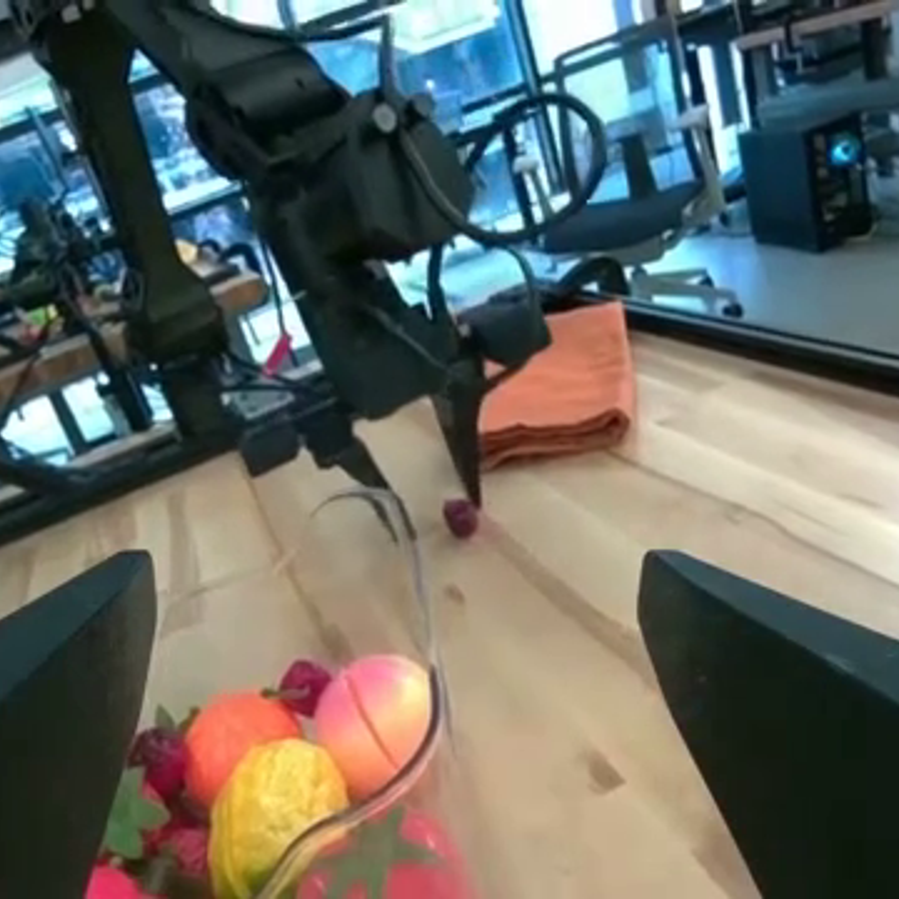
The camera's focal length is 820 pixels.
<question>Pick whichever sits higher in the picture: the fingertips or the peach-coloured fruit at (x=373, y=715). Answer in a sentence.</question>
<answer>In the picture, the fingertips appear higher than the peach-coloured fruit at (x=373, y=715).</answer>
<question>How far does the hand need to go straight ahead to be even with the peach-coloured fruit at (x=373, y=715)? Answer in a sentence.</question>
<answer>The approach-axis offset between the TCP and the peach-coloured fruit at (x=373, y=715) is 6 in.</answer>
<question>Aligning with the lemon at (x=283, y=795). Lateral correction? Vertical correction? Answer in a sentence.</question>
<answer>Lining up the fingers on the lemon at (x=283, y=795) means moving them 1 in left and 6 in down.</answer>
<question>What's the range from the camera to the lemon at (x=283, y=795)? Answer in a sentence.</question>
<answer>From where the picture was taken, the lemon at (x=283, y=795) is about 11 in away.</answer>
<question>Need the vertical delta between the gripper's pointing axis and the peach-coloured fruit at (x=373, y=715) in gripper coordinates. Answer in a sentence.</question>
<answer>In the tool frame, the up-or-down offset from the tool line to the peach-coloured fruit at (x=373, y=715) is 6 in down.</answer>
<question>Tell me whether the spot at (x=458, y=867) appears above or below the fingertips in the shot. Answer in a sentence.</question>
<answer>In the shot, the spot at (x=458, y=867) is below the fingertips.</answer>
